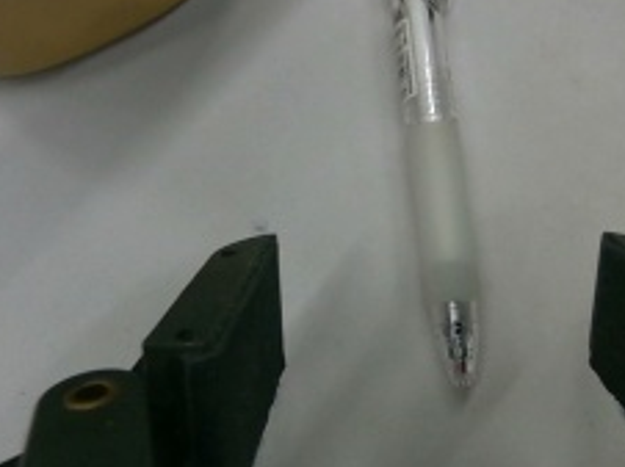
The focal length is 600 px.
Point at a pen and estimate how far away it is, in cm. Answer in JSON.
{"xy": [435, 175], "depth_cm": 13.4}
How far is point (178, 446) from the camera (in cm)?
6.6
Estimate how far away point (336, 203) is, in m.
0.133
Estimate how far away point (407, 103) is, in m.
0.140
